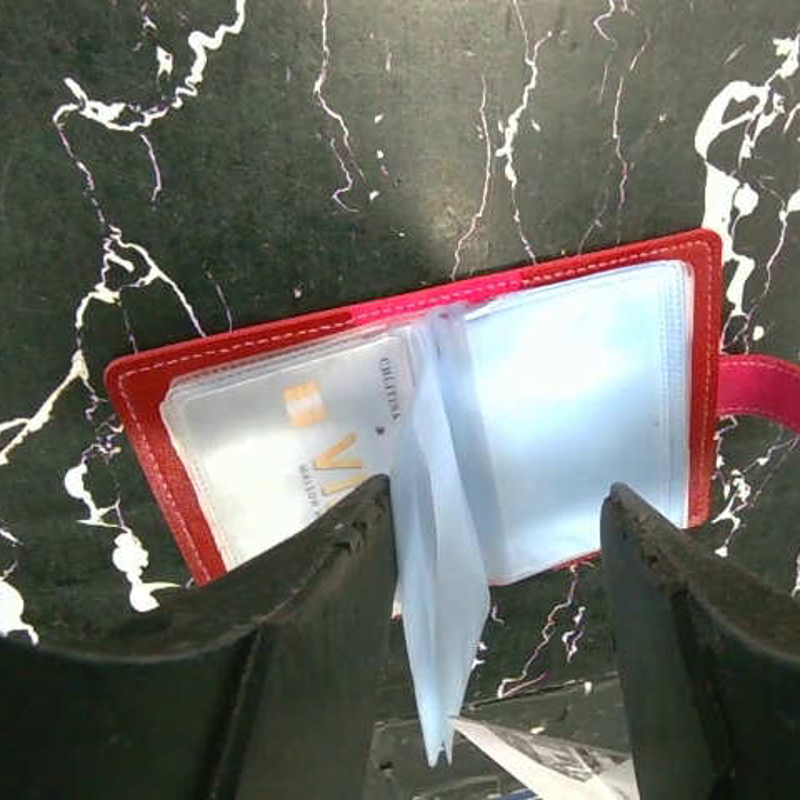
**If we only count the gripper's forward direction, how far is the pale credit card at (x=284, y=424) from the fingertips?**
I'd say 27 millimetres.

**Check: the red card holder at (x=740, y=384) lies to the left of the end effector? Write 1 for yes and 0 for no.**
0

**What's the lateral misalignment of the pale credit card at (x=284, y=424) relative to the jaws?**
It's 52 millimetres left.

